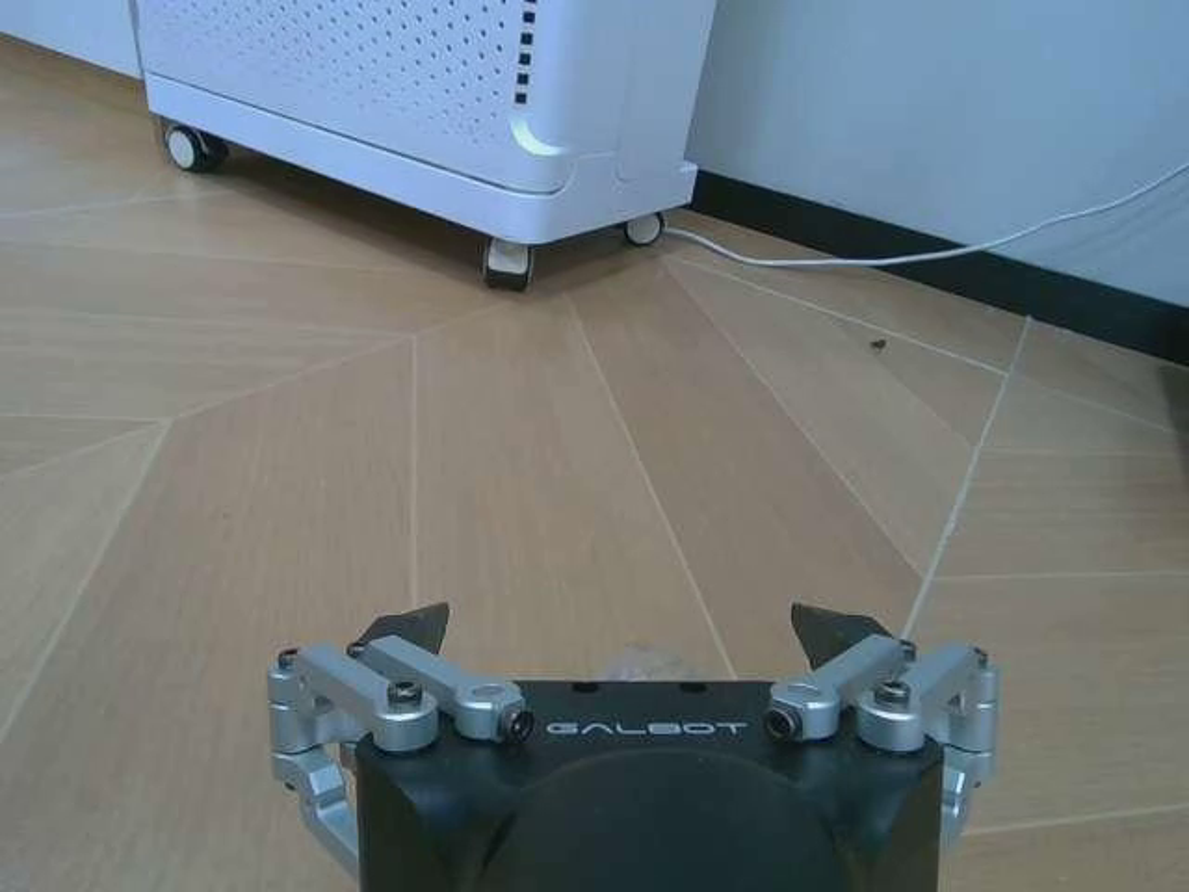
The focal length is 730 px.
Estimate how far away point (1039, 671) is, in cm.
36.3
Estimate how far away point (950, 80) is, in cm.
84.2
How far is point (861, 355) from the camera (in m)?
0.690
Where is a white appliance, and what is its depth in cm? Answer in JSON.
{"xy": [526, 121], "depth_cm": 58.0}
